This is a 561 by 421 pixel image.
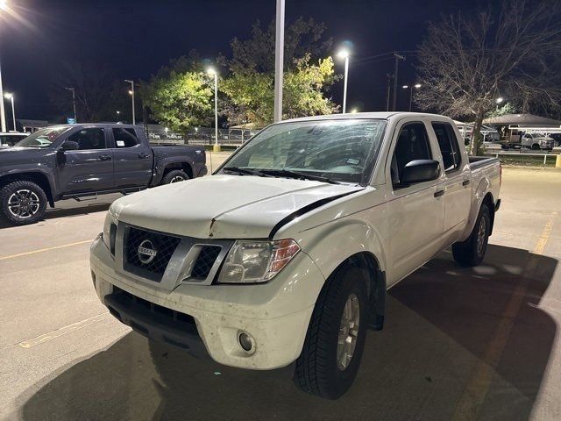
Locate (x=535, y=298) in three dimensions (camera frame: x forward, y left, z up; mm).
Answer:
(4449, -2584, -894)

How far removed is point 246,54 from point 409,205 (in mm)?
24953

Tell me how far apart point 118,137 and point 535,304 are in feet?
26.5

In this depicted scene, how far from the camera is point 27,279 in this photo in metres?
4.92

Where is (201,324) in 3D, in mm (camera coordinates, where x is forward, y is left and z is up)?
(2242, 406, -580)

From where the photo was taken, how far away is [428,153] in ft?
13.3

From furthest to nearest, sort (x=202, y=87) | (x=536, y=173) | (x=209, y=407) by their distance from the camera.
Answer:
(x=202, y=87)
(x=536, y=173)
(x=209, y=407)

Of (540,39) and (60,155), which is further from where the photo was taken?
(540,39)

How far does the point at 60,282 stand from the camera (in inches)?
189

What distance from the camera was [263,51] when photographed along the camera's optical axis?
26172 millimetres

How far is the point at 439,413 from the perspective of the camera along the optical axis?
2.61 metres

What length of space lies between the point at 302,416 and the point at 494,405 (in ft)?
3.89

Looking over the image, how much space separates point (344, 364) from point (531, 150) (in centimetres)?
4366

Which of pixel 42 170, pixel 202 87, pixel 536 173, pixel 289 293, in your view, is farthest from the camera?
pixel 202 87

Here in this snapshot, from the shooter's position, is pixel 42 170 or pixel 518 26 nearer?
pixel 42 170

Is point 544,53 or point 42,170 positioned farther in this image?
point 544,53

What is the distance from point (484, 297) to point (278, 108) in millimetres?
7773

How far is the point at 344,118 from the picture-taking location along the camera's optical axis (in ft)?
12.7

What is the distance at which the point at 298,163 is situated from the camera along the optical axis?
3.57 m

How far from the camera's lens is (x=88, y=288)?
465 centimetres

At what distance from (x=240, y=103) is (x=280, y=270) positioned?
2542cm

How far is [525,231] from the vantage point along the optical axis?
7.60 meters

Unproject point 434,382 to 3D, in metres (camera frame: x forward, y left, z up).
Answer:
(2.92, -1.03, -1.15)
